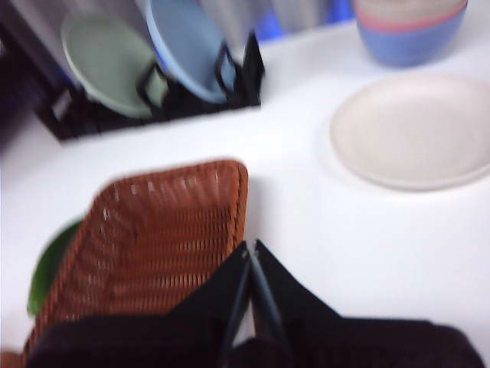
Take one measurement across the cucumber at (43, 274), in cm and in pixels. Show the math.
Physical size ≈ 10.4 cm
Edge pixels: (27, 310), (66, 226)
Size in the image = √((66 - 27)² + (310 - 226)²) = 93 px
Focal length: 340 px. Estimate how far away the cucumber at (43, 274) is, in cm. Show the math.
Distance from the camera = focal length · physical size / size in the image = 340 · 10.4 / 93 = 38.0 cm
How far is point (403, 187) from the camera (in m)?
0.389
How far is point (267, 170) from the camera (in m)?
0.473
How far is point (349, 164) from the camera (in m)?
0.404
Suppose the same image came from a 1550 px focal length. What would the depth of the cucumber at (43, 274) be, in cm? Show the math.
Distance from the camera = focal length · physical size / size in the image = 1550 · 10.4 / 93 = 173.3 cm
